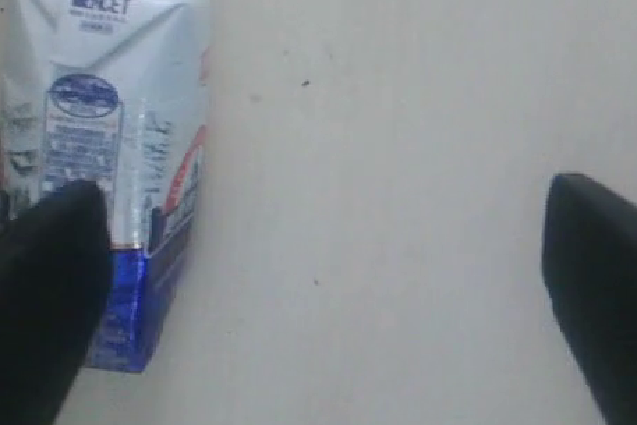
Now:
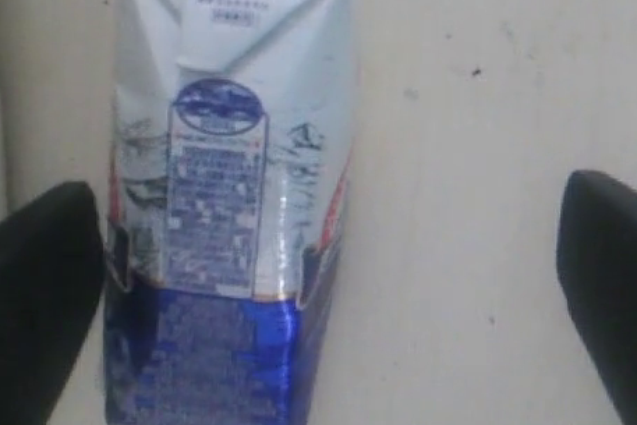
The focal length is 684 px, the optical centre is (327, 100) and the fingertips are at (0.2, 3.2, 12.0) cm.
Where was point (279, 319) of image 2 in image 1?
[130, 264]
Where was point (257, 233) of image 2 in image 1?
[113, 195]
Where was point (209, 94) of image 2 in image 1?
[77, 85]
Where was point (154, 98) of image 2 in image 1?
[33, 87]
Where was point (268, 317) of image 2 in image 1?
[121, 261]
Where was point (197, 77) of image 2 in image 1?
[67, 72]
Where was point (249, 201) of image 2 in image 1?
[106, 170]
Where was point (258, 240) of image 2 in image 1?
[114, 201]
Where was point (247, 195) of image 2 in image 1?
[105, 165]
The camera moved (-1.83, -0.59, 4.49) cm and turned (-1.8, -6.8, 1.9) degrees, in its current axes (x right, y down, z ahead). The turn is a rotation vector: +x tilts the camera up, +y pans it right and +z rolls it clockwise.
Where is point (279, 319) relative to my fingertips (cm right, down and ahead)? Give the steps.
Same point in image 1: (130, 264)
Lens distortion: small
Corrected for the turn = (130, 264) rotated by (1.8, 6.8, -1.9) degrees = (221, 242)
Disparity in y = 242 - 319 = -77 px
Pixels from centre = 242 - 100 = 142 px
Depth = (focal length · move down - pixels from centre · move ahead) / disparity = (684 · (-0.59) - 142 · 4.49) / (-77) = (-403.56 - 637.58) / (-77) = -1041.14 / (-77) = 13.5 cm
Right of the camera = (x - centre x) · depth / focal length = (279 - 327) · 13.5 / 684 = -0.9 cm
Down from the camera = (y - centre y) · depth / focal length = (319 - 100) · 13.5 / 684 = 4.3 cm
Offset = (right, down, depth) - fingertips = (-0.9, 4.3, 13.5) - (0.2, 3.2, 12.0) = (-1.1, 1.1, 1.5) cm
If I closed now, would that point be between the fingertips? maybe
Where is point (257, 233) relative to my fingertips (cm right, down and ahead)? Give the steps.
Same point in image 1: (113, 195)
Lens distortion: small
Corrected for the turn = (113, 195) rotated by (1.8, 6.8, -1.9) degrees = (203, 176)
Disparity in y = 176 - 233 = -57 px
Pixels from centre = 176 - 100 = 76 px
Depth = (focal length · move down - pixels from centre · move ahead) / disparity = (684 · (-0.59) - 76 · 4.49) / (-57) = (-403.56 - 341.24) / (-57) = -744.8 / (-57) = 13.1 cm
Right of the camera = (x - centre x) · depth / focal length = (257 - 327) · 13.1 / 684 = -1.3 cm
Down from the camera = (y - centre y) · depth / focal length = (233 - 100) · 13.1 / 684 = 2.5 cm
Offset = (right, down, depth) - fingertips = (-1.3, 2.5, 13.1) - (0.2, 3.2, 12.0) = (-1.5, -0.7, 1.1) cm
If I closed now, would that point be between the fingertips? maybe
